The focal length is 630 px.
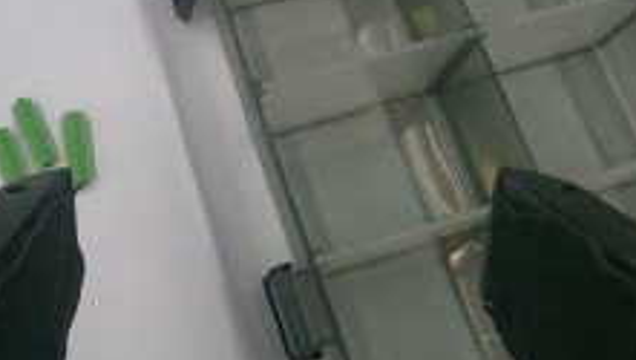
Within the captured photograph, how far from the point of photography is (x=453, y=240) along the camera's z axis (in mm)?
208

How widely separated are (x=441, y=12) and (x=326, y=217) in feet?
0.24

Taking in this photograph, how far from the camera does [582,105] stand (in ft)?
0.75

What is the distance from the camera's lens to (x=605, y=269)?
0.248ft

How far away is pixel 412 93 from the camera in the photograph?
21.3 centimetres

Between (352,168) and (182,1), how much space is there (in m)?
0.08

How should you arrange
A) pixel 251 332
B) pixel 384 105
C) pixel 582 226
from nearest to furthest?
pixel 582 226 < pixel 251 332 < pixel 384 105

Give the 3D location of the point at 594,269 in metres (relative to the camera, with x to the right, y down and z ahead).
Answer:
(0.031, 0.010, 0.077)

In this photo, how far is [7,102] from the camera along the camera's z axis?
0.649ft

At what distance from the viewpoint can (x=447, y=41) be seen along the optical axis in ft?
0.59

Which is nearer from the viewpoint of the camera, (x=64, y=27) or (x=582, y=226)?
(x=582, y=226)

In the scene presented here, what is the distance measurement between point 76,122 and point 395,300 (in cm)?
11.7

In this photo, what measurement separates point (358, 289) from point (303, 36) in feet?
0.29

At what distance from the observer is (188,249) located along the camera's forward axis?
19.5 cm

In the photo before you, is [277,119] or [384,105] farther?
[384,105]

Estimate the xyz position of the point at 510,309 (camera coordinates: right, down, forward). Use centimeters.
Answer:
(2.6, 1.8, 9.3)

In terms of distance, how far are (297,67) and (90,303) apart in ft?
0.34

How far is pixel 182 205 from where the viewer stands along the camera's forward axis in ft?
0.65

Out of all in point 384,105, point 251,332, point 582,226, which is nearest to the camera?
point 582,226

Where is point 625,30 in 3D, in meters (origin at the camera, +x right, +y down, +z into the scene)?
(0.106, -0.052, 0.234)

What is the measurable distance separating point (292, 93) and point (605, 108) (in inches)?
4.60

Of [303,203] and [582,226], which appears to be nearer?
[582,226]

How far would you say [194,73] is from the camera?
0.692ft
